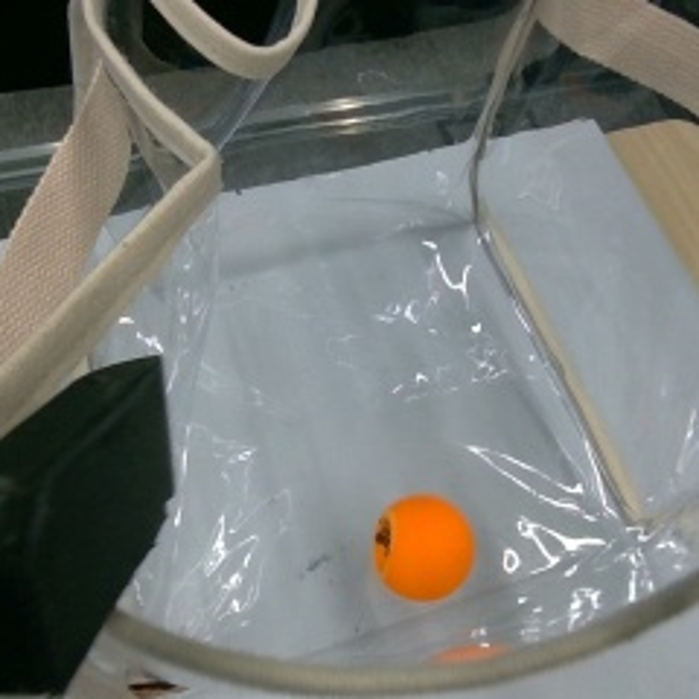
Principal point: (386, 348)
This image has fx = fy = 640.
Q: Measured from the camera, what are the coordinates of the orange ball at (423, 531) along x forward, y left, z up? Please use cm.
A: (26.8, -1.6, -7.8)
